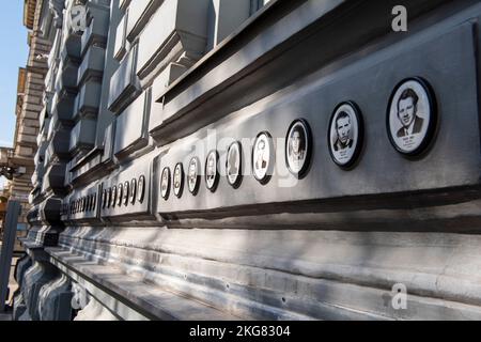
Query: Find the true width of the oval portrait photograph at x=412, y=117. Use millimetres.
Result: ~105 millimetres
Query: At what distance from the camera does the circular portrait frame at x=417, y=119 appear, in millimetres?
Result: ~1238 millimetres
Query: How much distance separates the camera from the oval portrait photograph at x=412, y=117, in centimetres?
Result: ~125.0 centimetres
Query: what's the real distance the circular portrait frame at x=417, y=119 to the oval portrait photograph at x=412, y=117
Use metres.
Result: ~0.015 metres
